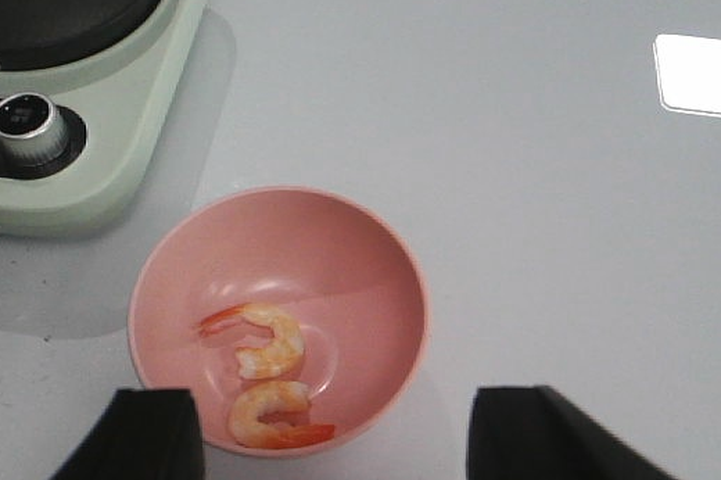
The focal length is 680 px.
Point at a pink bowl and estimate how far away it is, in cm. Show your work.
Position in the image: (297, 249)
Endpoints: (179, 226), (382, 411)
Apparent size = sqrt((382 - 179)**2 + (411 - 226)**2) = 275 px
Actual size ~ 13.0 cm
Depth = focal length * actual size / apparent size = 680 * 13.0 / 275 = 32.1 cm
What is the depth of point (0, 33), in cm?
40.1
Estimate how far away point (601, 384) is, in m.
0.351
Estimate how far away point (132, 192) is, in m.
0.367
